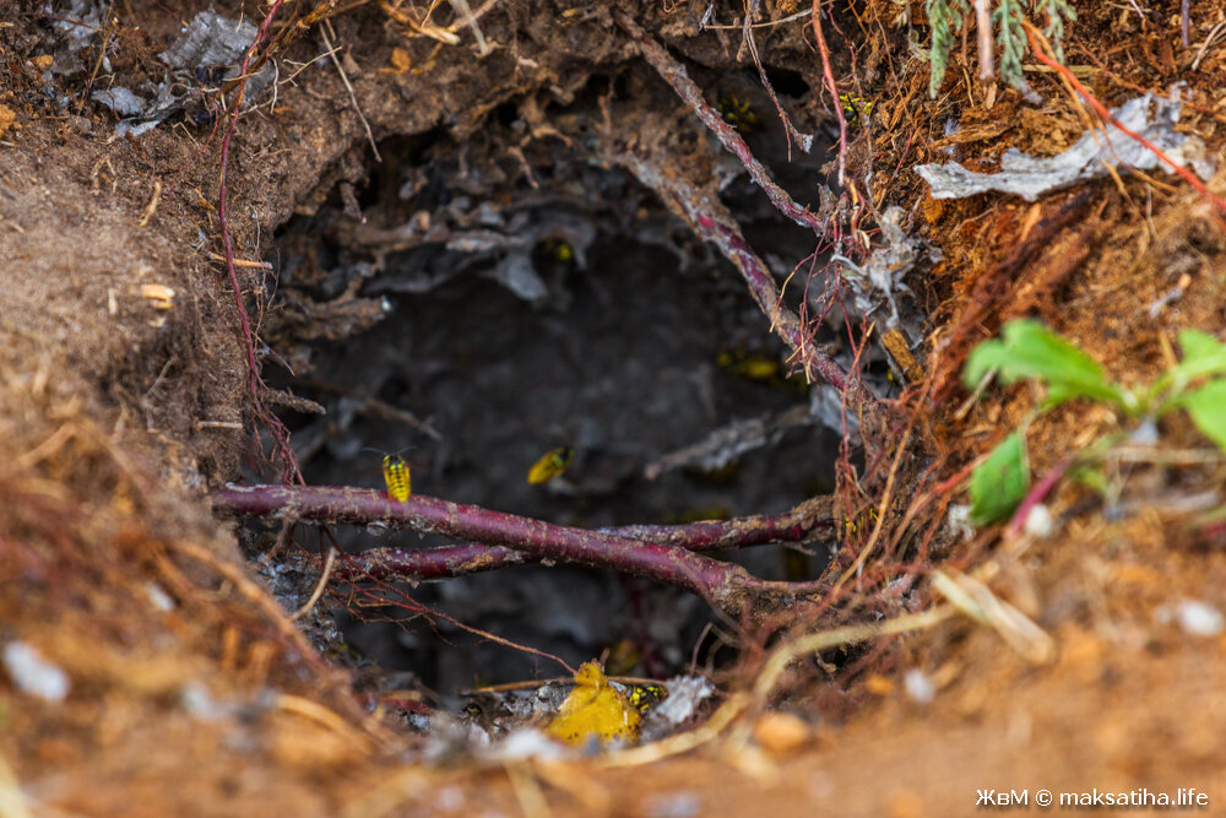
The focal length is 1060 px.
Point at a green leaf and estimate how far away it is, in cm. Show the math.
Position in the image: (1041, 364)
Endpoints: (975, 347), (1122, 389)
Size in pixels = sqrt((1122 - 975)^2 + (389 - 347)^2) = 153 px
Actual size: about 3.7 cm
Depth = focal length * actual size / size in pixels = 1060 * 3.7 / 153 = 25.6 cm
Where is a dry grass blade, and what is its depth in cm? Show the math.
Position in the image: (996, 616)
Endpoints: (934, 573), (1053, 656)
Size in pixels = sqrt((1053 - 934)^2 + (656 - 573)^2) = 145 px
Actual size: about 3.4 cm
Depth = focal length * actual size / size in pixels = 1060 * 3.4 / 145 = 24.9 cm
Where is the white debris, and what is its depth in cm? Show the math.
Position in the image: (1081, 155)
Endpoints: (932, 189), (1197, 137)
Size in pixels = sqrt((1197 - 932)^2 + (189 - 137)^2) = 270 px
Actual size: about 7.9 cm
Depth = focal length * actual size / size in pixels = 1060 * 7.9 / 270 = 31.0 cm
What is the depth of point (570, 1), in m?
0.41
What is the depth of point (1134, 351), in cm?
28.3
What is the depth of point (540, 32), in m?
0.41
